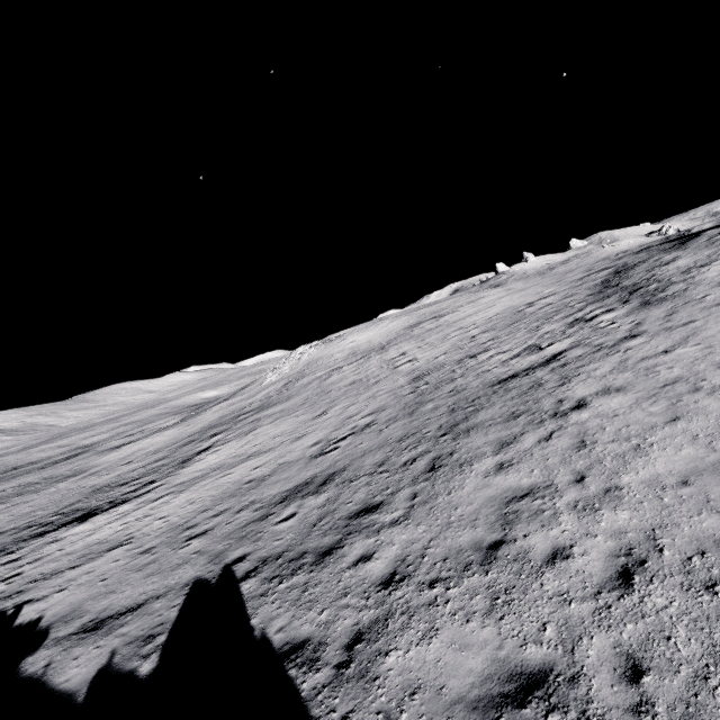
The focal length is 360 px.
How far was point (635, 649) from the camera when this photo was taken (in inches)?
185

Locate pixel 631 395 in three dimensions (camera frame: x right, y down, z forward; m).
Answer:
(7.82, 1.02, 10.37)

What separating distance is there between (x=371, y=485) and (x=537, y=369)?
863 centimetres

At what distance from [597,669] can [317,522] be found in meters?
7.43

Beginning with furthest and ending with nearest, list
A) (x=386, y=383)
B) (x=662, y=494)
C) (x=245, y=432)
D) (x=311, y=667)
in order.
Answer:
(x=245, y=432)
(x=386, y=383)
(x=662, y=494)
(x=311, y=667)

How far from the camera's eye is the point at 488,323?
26453 mm

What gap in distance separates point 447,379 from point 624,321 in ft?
26.8

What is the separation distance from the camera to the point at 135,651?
800cm

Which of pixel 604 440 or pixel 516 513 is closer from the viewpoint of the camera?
pixel 516 513

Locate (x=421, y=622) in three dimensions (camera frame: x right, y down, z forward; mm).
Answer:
(1058, 4535, 6215)

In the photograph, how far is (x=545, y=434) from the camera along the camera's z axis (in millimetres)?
10305

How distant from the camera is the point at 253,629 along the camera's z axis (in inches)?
293

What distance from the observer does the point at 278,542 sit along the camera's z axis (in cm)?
1036

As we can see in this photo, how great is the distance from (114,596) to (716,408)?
16.7 m

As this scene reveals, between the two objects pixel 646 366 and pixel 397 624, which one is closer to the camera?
pixel 397 624

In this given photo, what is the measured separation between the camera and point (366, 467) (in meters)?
12.8

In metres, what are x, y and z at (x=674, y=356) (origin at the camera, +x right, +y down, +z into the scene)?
(10.00, -0.13, 11.45)

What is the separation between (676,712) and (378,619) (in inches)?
165

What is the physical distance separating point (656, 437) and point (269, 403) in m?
28.3

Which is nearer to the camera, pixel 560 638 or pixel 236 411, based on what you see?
pixel 560 638

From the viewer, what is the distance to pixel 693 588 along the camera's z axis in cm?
511

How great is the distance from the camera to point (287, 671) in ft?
20.5

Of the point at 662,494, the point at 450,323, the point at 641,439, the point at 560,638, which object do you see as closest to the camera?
the point at 560,638
